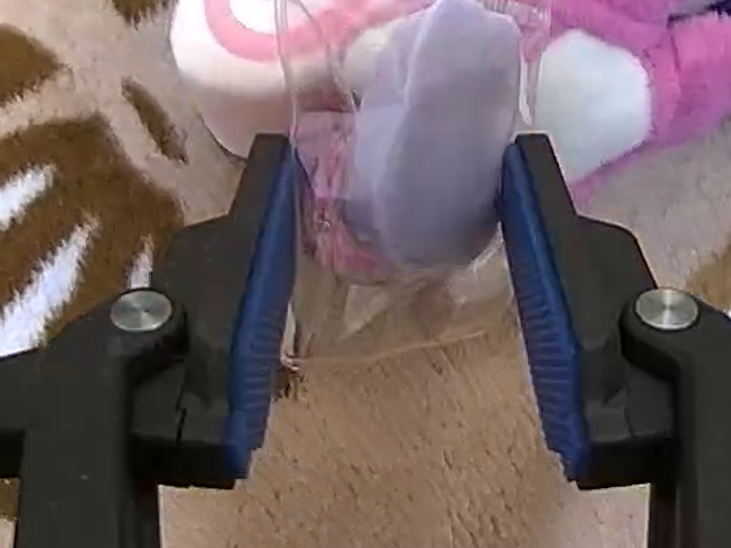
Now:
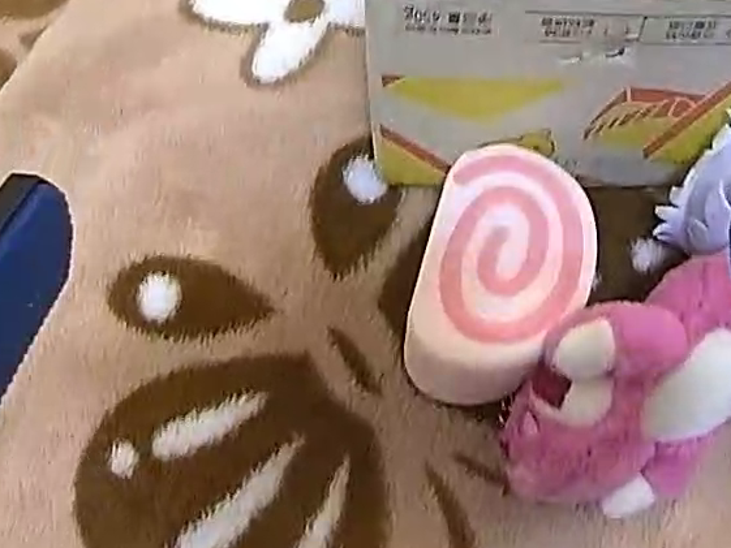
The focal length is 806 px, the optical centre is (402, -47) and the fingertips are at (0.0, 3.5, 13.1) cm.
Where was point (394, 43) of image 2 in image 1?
out of view
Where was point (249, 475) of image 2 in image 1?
[40, 268]
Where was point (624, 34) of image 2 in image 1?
out of view
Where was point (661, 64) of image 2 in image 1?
out of view
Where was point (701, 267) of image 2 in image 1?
out of view
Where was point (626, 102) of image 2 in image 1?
out of view
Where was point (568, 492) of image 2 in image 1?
[387, 260]
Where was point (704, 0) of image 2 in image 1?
out of view
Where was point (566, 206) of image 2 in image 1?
out of view
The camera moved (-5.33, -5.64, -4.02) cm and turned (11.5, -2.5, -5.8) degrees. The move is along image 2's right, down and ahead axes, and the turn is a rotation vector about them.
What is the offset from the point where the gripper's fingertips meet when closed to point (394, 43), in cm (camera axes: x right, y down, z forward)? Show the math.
In image 1: out of view, so can't triangulate
Estimated depth ≈ 23.8 cm
Right of the camera = (x - centre x) × depth / focal length = (394 - 402) × 23.8 / 806 = -0.2 cm
Down from the camera = (y - centre y) × depth / focal length = (43 - (-47)) × 23.8 / 806 = 2.7 cm
From the fingertips = (right, down, depth) - fingertips = (-0.2, 2.7, 23.8) - (0.0, 3.5, 13.1) = (-0.2, -0.8, 10.7) cm
Would the fingertips close on that exact spot? no
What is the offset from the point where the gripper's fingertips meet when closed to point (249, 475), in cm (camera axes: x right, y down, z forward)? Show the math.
In image 1: (40, 268)
Lens distortion: too large to triangulate
Estimated depth ≈ 22.1 cm
Right of the camera ≈ -5.0 cm
Down from the camera ≈ 17.2 cm
From the fingertips = (right, down, depth) - fingertips = (-5.0, 17.2, 22.1) - (0.0, 3.5, 13.1) = (-5.0, 13.7, 9.0) cm
Would the fingertips close on that exact spot? no
